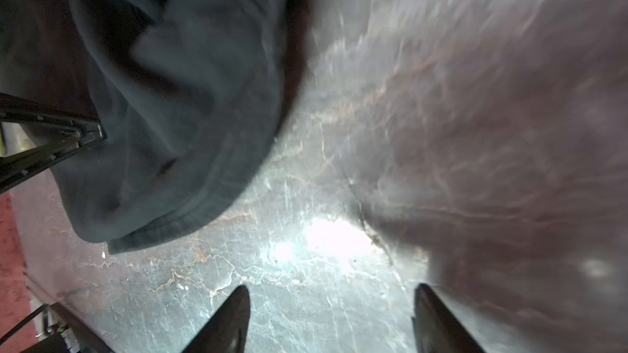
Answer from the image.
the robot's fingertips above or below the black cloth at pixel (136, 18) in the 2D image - below
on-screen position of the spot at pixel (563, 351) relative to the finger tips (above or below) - below
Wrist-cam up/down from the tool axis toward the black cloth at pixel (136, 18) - up
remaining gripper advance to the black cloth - 10.3 cm
